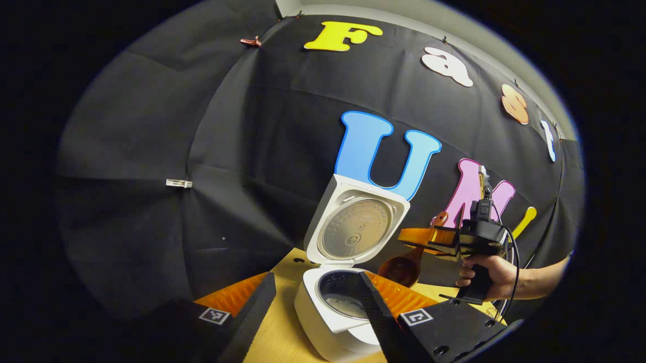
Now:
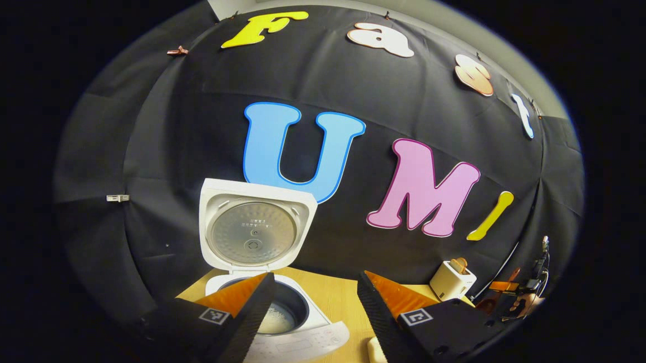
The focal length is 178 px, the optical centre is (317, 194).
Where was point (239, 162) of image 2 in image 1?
[331, 163]
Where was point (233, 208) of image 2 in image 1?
[355, 203]
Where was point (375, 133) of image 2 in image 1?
[446, 151]
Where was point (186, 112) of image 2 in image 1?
[269, 107]
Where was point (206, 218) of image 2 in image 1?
[329, 211]
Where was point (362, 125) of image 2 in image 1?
[439, 145]
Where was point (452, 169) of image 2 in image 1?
[496, 186]
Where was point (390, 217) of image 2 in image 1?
[448, 223]
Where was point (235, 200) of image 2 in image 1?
[358, 196]
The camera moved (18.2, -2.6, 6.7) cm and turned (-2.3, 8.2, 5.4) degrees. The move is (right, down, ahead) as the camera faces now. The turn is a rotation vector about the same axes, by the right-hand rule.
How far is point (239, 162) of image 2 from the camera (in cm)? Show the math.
Same point in image 1: (331, 163)
Lens distortion: too large to triangulate
Depth ~ 48.3 cm
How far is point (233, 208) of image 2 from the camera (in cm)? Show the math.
Same point in image 1: (355, 203)
Lens distortion: too large to triangulate
Depth ~ 30.7 cm
